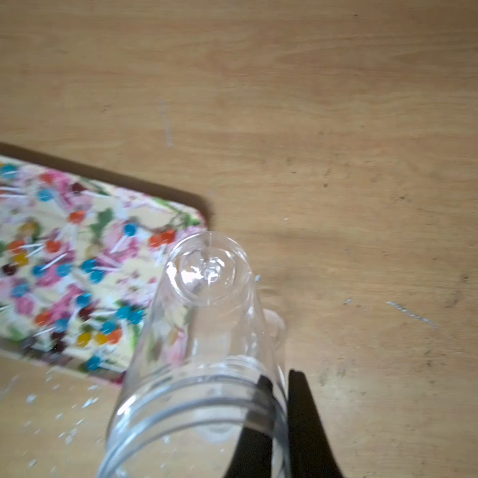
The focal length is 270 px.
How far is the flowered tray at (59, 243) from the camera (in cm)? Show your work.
True size ≈ 21.6 cm
Opposite edges: (40, 361), (87, 178)
Size in the image = √((87 - 40)² + (361 - 178)²) = 189 px
Depth = focal length × true size / size in the image = 270 × 21.6 / 189 = 30.9 cm
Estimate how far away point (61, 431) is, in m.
0.340
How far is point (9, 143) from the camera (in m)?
0.326
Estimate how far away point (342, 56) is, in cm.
30.3
